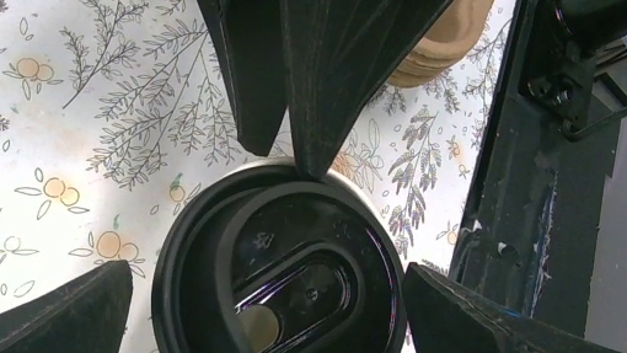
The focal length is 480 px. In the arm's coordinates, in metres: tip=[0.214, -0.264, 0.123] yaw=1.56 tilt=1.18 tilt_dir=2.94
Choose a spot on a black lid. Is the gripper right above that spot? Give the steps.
Black lid: pixel (279, 321)
Going straight down, the gripper lands at: (267, 274)
Gap right in the image ≈ 0.002 m
Gap up in the image ≈ -0.014 m
Image right, in the arm's axes = (cos(yaw), sin(yaw)) = (cos(1.56), sin(1.56)) = (0.011, 1.000)
Image up, in the arm's axes = (-sin(yaw), cos(yaw)) = (-1.000, 0.011)
Move = gap right · image right + gap up · image up = 0.002 · (0.011, 1.000) + (-0.014) · (-1.000, 0.011) = (0.014, 0.002) m
New position = tip + move = (0.214, -0.264) + (0.014, 0.002) = (0.228, -0.262) m
Length of the move = √(0.014² + 0.002²) = 0.014 m
Lined up (within 0.02 m)? 0.014 < 0.02, so yes
